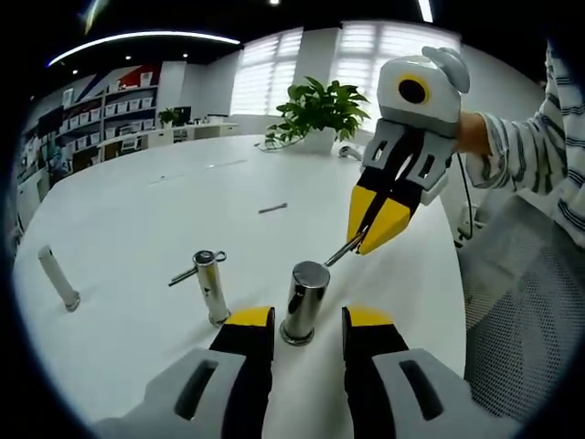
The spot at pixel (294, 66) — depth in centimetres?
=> 236.7
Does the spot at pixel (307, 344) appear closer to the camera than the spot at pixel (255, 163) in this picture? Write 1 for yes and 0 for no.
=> 1
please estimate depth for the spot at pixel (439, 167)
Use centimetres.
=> 12.3
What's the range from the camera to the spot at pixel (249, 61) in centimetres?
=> 277.0
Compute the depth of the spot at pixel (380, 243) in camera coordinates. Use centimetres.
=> 13.5
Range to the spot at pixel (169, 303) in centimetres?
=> 12.2
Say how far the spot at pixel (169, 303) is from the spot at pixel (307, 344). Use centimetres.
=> 11.7
